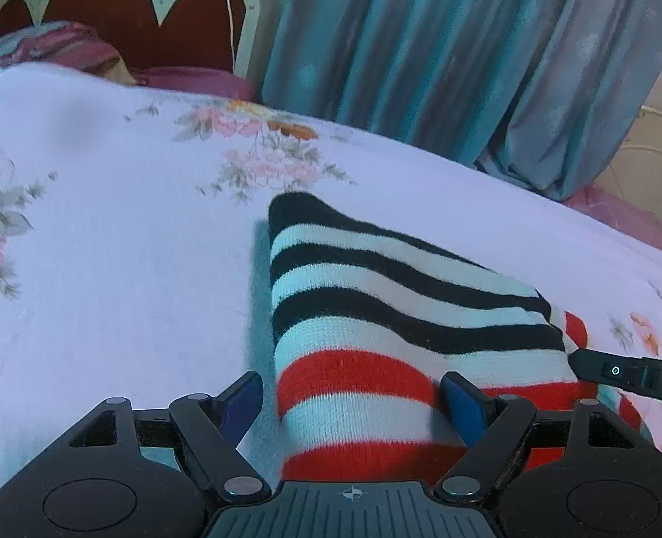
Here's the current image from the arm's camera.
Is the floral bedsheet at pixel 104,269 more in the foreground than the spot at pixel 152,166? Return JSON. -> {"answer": true}
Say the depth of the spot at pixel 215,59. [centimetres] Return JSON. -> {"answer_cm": 119.4}
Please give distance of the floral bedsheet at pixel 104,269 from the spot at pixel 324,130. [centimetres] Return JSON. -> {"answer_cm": 28.2}
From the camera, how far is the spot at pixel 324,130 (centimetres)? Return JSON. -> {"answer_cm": 39.1}
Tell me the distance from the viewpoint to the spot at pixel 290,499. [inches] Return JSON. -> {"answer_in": 2.2}
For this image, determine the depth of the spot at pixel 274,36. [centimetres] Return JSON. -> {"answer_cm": 115.3}
